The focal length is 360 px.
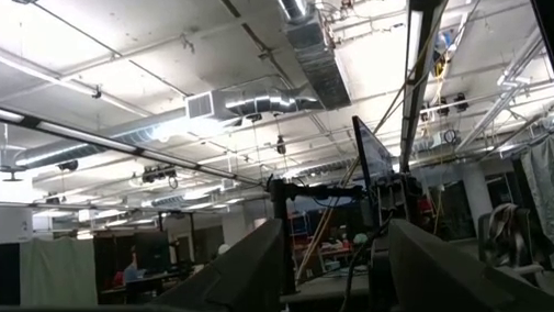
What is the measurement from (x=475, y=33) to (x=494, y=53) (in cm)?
55.8

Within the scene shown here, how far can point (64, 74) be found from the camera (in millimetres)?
3349

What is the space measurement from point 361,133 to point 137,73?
2.969m

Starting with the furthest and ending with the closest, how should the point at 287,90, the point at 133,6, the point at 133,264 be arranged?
the point at 133,264
the point at 287,90
the point at 133,6

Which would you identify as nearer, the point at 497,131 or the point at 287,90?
the point at 287,90

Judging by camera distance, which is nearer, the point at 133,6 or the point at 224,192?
the point at 133,6

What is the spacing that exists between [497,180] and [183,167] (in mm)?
4399

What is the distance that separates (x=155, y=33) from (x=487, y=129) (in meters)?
4.535

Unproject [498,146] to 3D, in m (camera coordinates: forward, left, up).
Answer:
(4.829, -3.160, 0.136)

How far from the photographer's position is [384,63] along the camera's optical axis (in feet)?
12.091

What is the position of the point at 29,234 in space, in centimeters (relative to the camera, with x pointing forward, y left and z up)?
(491.6, 330.1, -105.3)

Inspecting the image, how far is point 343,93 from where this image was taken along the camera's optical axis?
3618 millimetres

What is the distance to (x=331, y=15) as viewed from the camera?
116.89 inches

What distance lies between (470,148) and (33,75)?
5219 millimetres

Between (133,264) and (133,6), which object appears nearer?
(133,6)

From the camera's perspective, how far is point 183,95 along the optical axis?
3.961 meters

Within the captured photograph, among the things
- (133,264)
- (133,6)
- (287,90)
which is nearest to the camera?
(133,6)

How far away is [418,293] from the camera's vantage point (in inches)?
3.11

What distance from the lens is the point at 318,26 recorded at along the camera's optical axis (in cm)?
265.7

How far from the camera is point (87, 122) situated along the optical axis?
4183mm

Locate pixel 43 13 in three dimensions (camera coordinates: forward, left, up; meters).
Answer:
(2.701, 1.668, 1.014)

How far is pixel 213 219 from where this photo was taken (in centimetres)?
529.3

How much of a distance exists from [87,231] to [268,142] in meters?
2.878
